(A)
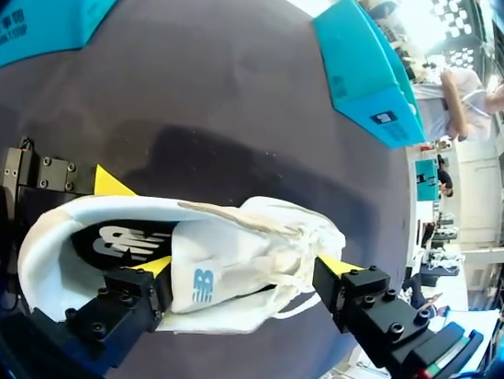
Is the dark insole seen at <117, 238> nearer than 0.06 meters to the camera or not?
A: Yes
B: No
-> B
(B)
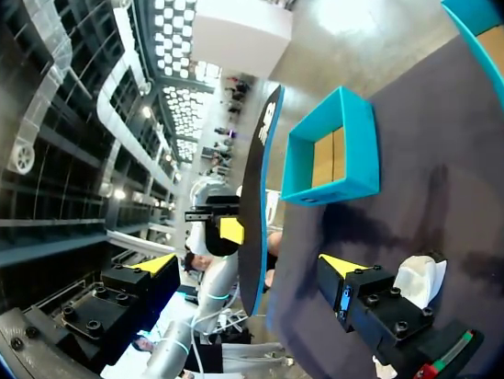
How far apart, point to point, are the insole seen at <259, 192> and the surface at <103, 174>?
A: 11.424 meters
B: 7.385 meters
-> B
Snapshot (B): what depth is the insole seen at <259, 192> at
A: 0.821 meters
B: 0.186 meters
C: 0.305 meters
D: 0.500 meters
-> B
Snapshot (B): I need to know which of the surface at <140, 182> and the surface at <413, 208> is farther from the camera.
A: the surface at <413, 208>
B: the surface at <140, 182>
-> B
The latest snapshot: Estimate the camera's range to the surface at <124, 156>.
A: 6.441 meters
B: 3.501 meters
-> A
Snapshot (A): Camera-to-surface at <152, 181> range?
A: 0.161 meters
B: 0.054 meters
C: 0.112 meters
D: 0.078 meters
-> A
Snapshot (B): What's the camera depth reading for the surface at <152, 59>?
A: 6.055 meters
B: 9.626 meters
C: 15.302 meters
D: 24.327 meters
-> A
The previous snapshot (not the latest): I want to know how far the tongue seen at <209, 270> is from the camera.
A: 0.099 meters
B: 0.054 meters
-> A
